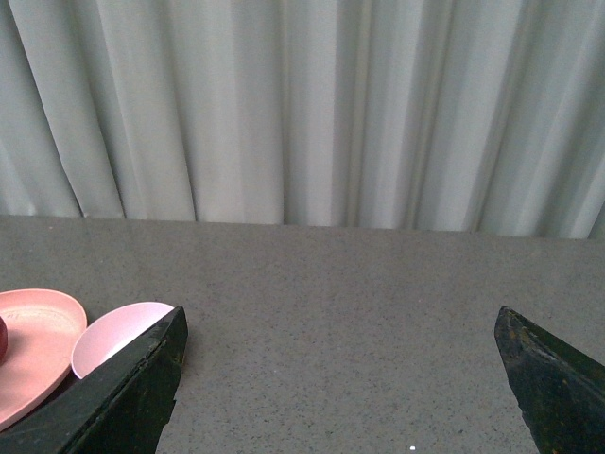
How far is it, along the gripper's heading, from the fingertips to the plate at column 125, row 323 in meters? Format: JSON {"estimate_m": 0.265}
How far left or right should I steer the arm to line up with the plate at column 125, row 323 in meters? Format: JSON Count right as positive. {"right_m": -0.228}
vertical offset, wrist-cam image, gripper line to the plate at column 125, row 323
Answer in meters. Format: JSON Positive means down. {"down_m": 0.259}
